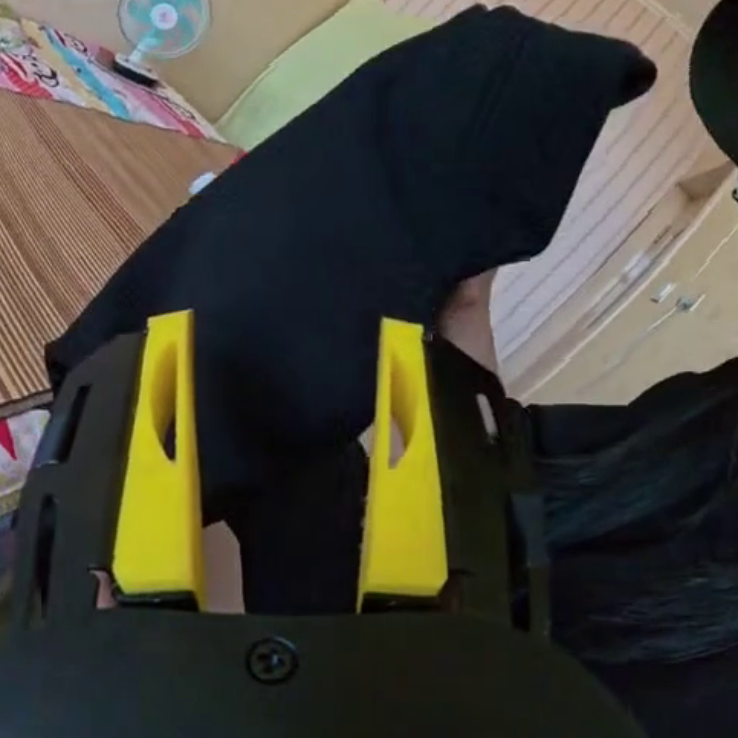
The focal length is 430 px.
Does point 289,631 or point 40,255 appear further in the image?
point 40,255

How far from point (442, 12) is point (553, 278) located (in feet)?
6.195

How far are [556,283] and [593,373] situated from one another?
4.341 feet

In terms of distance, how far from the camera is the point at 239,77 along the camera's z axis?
2.053 meters

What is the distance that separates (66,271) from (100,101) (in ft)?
2.872

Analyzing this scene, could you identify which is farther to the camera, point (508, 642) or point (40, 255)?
point (40, 255)

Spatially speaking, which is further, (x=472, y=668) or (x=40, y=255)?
(x=40, y=255)

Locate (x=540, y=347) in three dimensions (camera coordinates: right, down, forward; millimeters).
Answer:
(1100, -118, 2689)

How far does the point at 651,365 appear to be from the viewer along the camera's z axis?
1157 millimetres

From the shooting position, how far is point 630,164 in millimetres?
2315

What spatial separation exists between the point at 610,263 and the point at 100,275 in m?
2.818

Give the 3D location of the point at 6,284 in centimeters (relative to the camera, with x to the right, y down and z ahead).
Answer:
(-41.0, -8.8, 37.1)

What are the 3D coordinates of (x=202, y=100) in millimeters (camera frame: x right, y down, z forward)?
(-893, -1507, 1989)

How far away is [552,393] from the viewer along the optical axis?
1696 millimetres

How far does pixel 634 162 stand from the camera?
2305 mm

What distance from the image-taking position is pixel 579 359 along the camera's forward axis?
1.732m

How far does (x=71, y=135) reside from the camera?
2.262 feet

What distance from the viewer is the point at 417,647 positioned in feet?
0.174

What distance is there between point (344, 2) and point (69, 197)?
2.549 meters

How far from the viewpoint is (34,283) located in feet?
1.343

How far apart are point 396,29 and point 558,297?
192.4 cm
